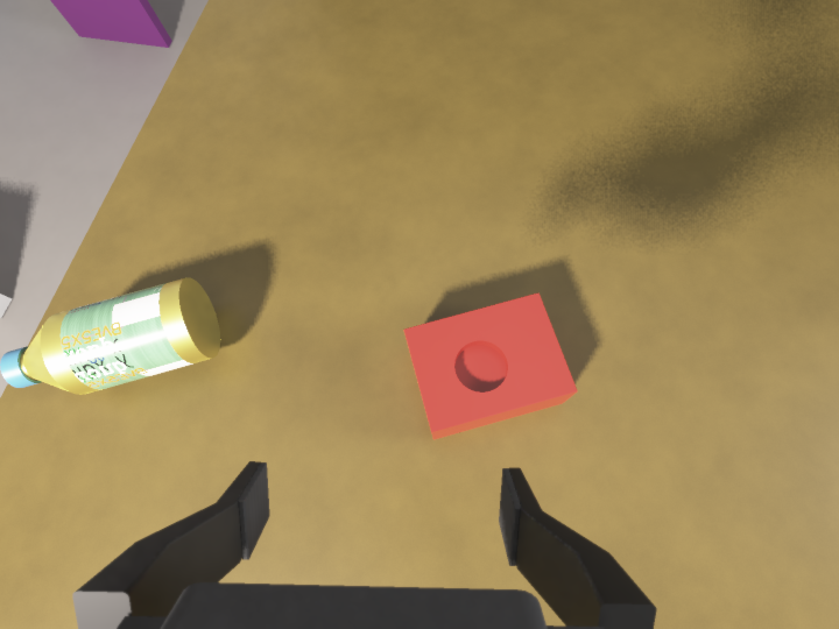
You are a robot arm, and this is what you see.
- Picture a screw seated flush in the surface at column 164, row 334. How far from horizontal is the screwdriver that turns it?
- 54 degrees
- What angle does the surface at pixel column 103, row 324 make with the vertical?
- 89 degrees
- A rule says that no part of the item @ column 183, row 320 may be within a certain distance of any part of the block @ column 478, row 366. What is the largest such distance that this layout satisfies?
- 154 mm
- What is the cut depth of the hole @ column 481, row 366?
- 10 mm
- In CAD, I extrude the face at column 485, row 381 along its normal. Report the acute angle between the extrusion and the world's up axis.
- 0 degrees
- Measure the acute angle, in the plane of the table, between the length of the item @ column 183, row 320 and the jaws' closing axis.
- 17 degrees
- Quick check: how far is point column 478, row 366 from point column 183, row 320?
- 216 mm
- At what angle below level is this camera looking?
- 69 degrees
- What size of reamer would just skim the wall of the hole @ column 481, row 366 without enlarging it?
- 38 mm
